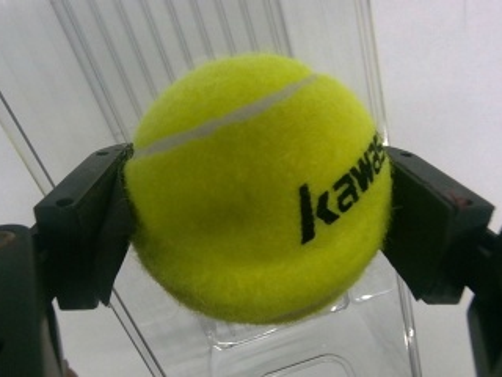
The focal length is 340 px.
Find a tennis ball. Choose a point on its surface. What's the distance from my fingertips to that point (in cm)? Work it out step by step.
Where the fingertips would meet: at (250, 173), depth ≈ 10.8 cm
Tennis ball: at (256, 168), depth ≈ 7.3 cm
Ahead = object depth - fingertip depth = 7.3 - 10.8 = -3.5 cm
Right of the fingertips ≈ 0.0 cm
Down from the fingertips ≈ 0.0 cm
Total distance = √(ahead² + right² + down²) = √((-3.5)² + 0.0² + 0.0²) = 3.5 cm
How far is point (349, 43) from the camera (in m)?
0.17
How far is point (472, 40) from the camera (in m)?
0.18
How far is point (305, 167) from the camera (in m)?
0.07
